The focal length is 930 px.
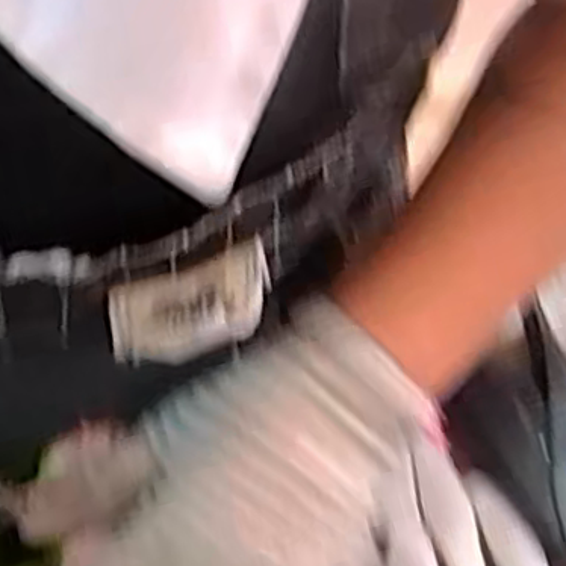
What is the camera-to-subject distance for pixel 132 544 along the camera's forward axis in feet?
0.942

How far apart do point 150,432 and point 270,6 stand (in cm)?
16.3

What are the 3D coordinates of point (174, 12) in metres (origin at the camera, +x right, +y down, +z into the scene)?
(-0.022, -0.054, 0.191)

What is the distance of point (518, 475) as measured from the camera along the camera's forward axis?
0.422 m

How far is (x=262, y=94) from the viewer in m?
0.216

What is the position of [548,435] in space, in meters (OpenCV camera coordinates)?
(0.123, 0.071, 0.428)

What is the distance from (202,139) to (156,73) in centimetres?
2.0

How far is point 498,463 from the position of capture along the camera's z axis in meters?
0.428

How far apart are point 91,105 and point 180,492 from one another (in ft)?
0.458

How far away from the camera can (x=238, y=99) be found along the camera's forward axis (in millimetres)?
213

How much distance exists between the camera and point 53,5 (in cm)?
18.3

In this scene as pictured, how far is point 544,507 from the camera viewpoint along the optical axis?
1.346 feet

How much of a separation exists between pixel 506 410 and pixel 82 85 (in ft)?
0.992

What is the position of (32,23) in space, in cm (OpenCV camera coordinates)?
(-4.9, -5.0, 18.4)

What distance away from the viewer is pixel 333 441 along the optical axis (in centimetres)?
30.3

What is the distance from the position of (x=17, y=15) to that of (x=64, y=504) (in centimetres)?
18.5

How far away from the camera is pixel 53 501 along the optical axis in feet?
1.037
